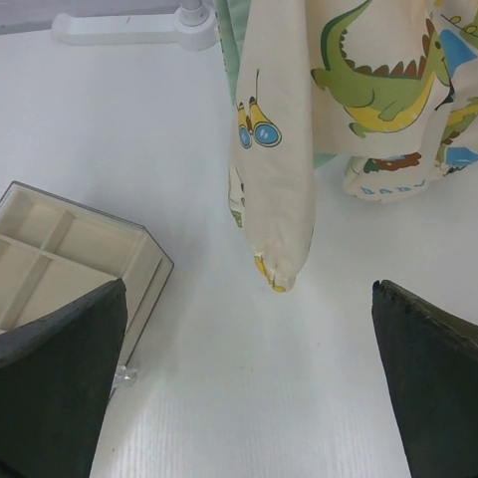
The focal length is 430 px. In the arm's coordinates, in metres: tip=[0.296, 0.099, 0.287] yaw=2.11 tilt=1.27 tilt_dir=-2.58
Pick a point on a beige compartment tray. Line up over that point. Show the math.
Beige compartment tray: pixel (53, 248)
Spot straight below the gripper: (277, 367)
Gap right in the image: about -0.189 m
Gap up in the image: about 0.093 m
Image right, in the arm's axes = (cos(yaw), sin(yaw)) = (cos(2.11), sin(2.11)) = (-0.513, 0.858)
Image up, in the arm's axes = (-sin(yaw), cos(yaw)) = (-0.858, -0.513)
Move = gap right * image right + gap up * image up = -0.189 * (-0.513, 0.858) + 0.093 * (-0.858, -0.513) = (0.017, -0.210) m
Target = tip + move = (0.296, 0.099) + (0.017, -0.210) = (0.313, -0.111) m
Length of the move = sqrt(0.017^2 + (-0.210)^2) = 0.211 m
Lined up before the move (within 0.02 m)? 0.211 >= 0.02, so no
